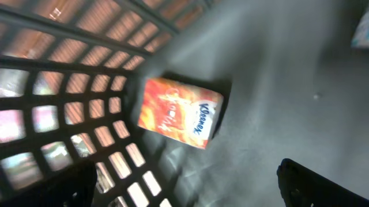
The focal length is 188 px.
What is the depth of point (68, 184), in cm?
7.9
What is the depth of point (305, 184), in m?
0.071
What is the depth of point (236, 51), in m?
0.173
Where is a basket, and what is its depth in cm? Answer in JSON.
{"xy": [69, 98], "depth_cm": 15.5}
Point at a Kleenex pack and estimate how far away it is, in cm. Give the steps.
Pixel: (180, 112)
Edges: (142, 102), (217, 122)
Apparent size = √((217 − 142)² + (122 − 102)²) = 78 px
Real size ≈ 7.3 cm
Distance from the camera = focal length × real size / apparent size = 188 × 7.3 / 78 = 17.6 cm
